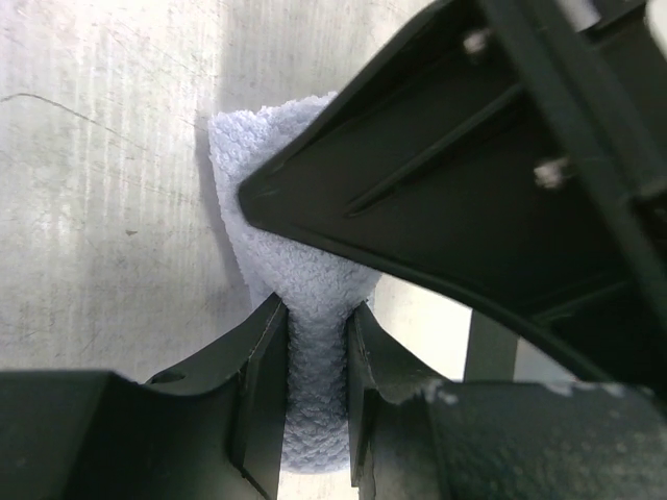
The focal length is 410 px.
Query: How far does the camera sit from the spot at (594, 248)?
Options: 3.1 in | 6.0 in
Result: 3.1 in
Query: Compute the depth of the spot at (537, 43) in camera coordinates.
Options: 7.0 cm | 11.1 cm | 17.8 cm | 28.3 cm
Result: 7.0 cm
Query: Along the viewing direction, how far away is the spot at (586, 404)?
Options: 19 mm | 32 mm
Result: 32 mm
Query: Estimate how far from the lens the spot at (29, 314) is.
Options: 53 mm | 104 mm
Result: 104 mm
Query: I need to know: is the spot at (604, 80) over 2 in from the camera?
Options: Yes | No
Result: Yes
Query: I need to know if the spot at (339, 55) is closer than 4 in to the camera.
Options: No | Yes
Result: No
